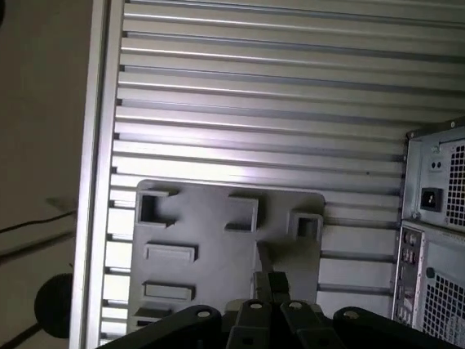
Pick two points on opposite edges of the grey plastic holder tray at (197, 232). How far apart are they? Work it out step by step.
Actual span ≈ 21.4 cm
Edges: (132, 255), (318, 269)
Apparent span = √((318 - 132)² + (269 - 255)²) = 187 px
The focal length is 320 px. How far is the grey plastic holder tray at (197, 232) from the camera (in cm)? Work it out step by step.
Distance from the camera = focal length · actual span / apparent span = 320 · 21.4 / 187 = 36.6 cm
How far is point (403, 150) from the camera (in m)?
0.37
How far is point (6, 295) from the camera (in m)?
1.19
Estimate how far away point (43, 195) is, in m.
1.18
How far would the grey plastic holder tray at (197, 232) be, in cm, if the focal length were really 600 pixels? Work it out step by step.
Distance from the camera = focal length · actual span / apparent span = 600 · 21.4 / 187 = 68.7 cm
